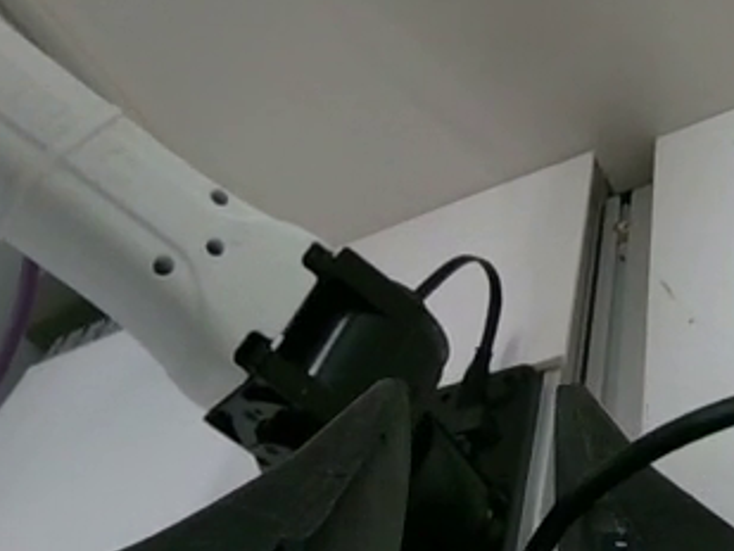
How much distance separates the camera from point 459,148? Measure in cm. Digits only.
64
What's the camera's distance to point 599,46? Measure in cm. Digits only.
56
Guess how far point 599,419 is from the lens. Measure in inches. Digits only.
5
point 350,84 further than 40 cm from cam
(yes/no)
Yes
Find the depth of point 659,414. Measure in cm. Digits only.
42
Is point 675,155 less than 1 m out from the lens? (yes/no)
Yes
